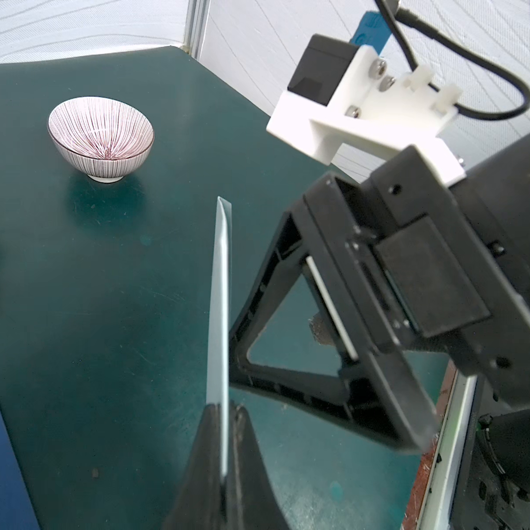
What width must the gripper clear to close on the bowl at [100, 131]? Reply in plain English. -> Close to 114 mm.
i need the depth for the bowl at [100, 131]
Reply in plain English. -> Roughly 376 mm.
